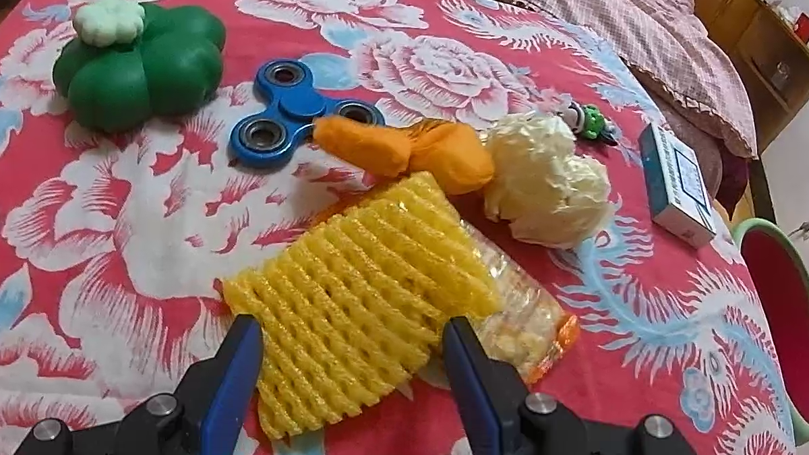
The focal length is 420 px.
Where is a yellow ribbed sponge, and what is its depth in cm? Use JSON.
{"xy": [353, 306], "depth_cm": 11.7}
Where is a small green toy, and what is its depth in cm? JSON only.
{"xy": [135, 63], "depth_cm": 16.0}
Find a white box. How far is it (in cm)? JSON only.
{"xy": [679, 199], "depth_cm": 19.8}
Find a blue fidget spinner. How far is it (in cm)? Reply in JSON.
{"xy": [263, 138], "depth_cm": 17.6}
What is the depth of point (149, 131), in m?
0.172
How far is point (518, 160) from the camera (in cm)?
15.0
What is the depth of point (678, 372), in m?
0.153
